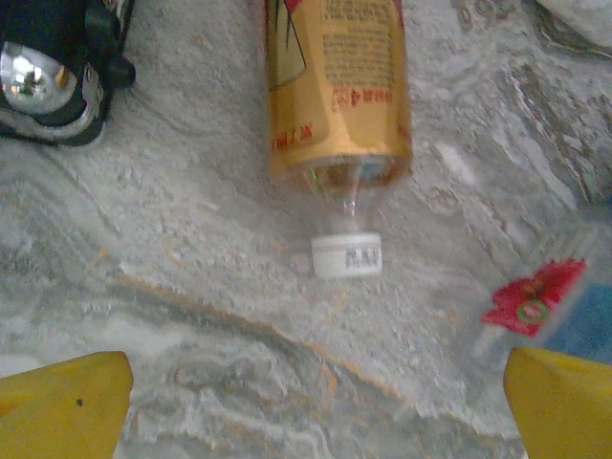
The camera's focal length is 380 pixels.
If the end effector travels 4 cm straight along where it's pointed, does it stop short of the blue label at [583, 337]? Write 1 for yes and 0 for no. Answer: 1
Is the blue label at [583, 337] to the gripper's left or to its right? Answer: Right!
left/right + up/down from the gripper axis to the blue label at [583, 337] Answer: 14.9 cm right; 7.1 cm down
